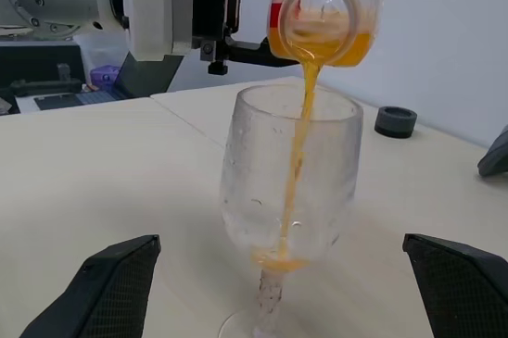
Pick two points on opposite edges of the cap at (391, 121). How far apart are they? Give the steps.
Real size ≈ 6.0 cm
Edges: (378, 118), (413, 127)
Size in the image = sqrt((413 - 378)^2 + (127 - 118)^2) = 36 px
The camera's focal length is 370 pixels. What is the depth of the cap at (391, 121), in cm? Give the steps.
Distance from the camera = focal length * real size / size in the image = 370 * 6.0 / 36 = 61.7 cm
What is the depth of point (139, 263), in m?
0.087
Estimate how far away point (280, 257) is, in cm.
19.5
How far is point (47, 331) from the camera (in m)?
0.059
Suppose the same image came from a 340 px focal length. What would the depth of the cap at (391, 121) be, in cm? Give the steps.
Distance from the camera = focal length * real size / size in the image = 340 * 6.0 / 36 = 56.7 cm
